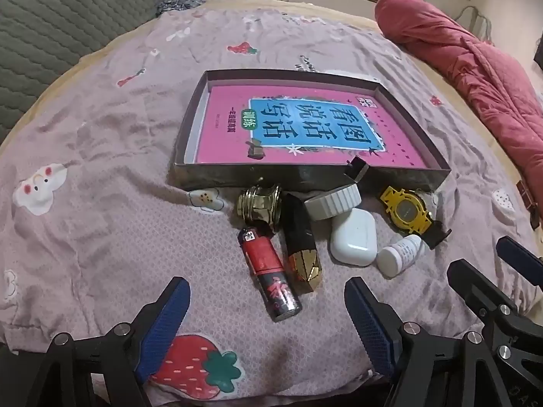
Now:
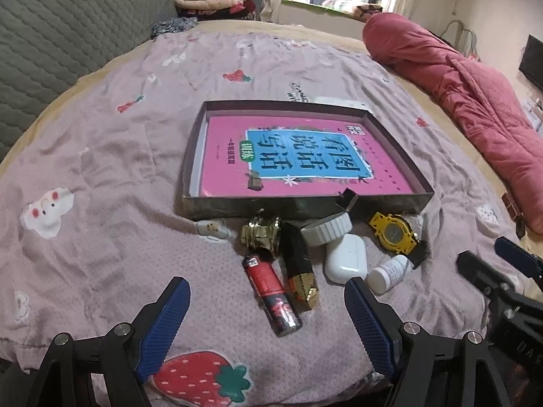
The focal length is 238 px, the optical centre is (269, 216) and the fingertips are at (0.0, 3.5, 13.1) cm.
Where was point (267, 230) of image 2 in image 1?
[266, 200]
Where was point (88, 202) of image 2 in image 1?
[81, 175]
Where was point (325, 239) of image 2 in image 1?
[331, 213]
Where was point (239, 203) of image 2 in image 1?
[236, 170]
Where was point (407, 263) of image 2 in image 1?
[421, 244]
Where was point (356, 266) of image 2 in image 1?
[364, 244]
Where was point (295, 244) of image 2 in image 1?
[297, 218]
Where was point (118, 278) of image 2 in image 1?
[104, 253]
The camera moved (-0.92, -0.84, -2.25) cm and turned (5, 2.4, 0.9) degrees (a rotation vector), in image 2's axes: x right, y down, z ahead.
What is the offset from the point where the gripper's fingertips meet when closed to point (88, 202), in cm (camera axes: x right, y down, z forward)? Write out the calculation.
Same point in image 1: (81, 175)
Lens distortion: too large to triangulate
Depth by eye ~ 22.1 cm
Right of the camera ~ -21.4 cm
Down from the camera ~ -1.7 cm
Offset = (right, down, depth) - fingertips = (-21.4, -1.7, 22.1) - (0.0, 3.5, 13.1) = (-21.4, -5.2, 9.0) cm
Would closing now pinch that exact spot? no
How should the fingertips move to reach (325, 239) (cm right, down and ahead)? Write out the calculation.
Same point in image 1: (331, 213)
Lens distortion: small
Without the rotation = (331, 213) rotated by (-5, -2.4, -0.9) degrees = (321, 233)
Disparity in y = 233 - 239 = -6 px, too small to triangulate
Depth by eye ~ 21.4 cm
Right of the camera ~ 5.2 cm
Down from the camera ~ 2.1 cm
Offset = (right, down, depth) - fingertips = (5.2, 2.1, 21.4) - (0.0, 3.5, 13.1) = (5.2, -1.4, 8.3) cm
Would closing now pinch that exact spot? no
